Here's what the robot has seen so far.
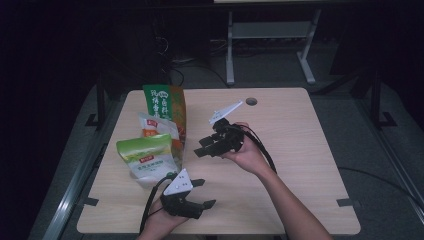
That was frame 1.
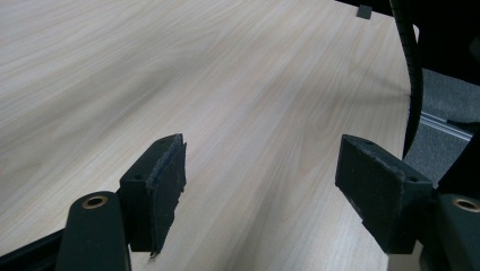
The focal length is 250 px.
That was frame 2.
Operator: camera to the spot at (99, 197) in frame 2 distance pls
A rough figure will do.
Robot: 0.07 metres.
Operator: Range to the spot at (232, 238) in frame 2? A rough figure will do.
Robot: 0.15 metres.
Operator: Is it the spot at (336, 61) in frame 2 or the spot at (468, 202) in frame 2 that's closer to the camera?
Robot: The spot at (468, 202) in frame 2.
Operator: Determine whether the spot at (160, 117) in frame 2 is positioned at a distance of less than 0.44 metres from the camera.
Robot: Yes.
